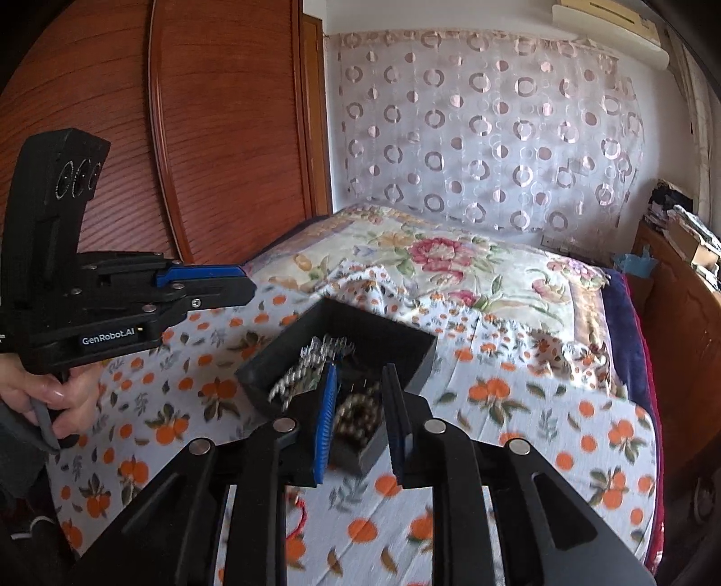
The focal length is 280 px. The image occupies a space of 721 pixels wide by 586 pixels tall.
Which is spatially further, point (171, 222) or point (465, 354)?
point (171, 222)

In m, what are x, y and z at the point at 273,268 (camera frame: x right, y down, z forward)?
(-0.284, -0.116, 0.884)

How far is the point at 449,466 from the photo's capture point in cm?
6.0

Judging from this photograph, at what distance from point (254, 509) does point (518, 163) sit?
2044 mm

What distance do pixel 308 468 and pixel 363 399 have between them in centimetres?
15.4

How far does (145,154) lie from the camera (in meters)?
0.586

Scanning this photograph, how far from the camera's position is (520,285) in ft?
2.862

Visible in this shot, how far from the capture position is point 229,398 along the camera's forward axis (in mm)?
253

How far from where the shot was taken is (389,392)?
9.9 cm

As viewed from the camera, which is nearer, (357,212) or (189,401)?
(189,401)

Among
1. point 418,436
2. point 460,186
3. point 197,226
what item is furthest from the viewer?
point 460,186

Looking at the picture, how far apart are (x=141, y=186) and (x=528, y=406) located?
1059 millimetres

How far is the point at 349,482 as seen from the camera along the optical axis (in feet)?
0.608

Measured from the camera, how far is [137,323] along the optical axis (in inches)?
3.48

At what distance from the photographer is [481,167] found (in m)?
1.619

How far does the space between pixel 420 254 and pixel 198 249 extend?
33.50 inches

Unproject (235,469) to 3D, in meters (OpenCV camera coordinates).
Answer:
(-0.035, 0.046, 0.062)

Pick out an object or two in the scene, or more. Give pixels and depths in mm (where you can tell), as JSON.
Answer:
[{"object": "dark bead bracelet", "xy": [358, 413]}, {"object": "floral quilt", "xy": [451, 266], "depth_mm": 993}, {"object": "black open box", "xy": [408, 350], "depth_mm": 252}, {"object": "wooden wardrobe", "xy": [203, 135], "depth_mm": 719}, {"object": "red cord", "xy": [304, 515]}]
